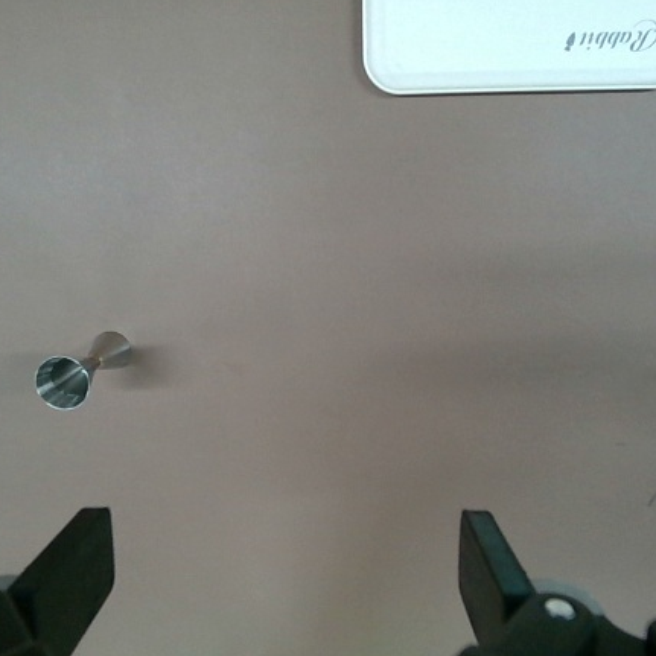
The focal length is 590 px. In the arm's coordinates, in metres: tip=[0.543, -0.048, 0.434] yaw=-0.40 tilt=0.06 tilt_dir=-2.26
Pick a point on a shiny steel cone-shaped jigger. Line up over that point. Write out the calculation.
Shiny steel cone-shaped jigger: at (63, 378)
Going straight down, the gripper lands at: (320, 321)
Gap right in the image ≈ -0.225 m
Gap up in the image ≈ -0.032 m
Image right, in the arm's axes = (cos(yaw), sin(yaw)) = (cos(-0.40), sin(-0.40)) = (0.921, -0.389)
Image up, in the arm's axes = (-sin(yaw), cos(yaw)) = (0.389, 0.921)
Move = gap right * image right + gap up * image up = -0.225 * (0.921, -0.389) + (-0.032) * (0.389, 0.921) = (-0.220, 0.058) m
Target = tip + move = (0.543, -0.048) + (-0.220, 0.058) = (0.323, 0.010) m
Distance to move = sqrt((-0.220)^2 + 0.058^2) = 0.228 m
Lined up before moving (within 0.02 m)? 0.228 >= 0.02, so no
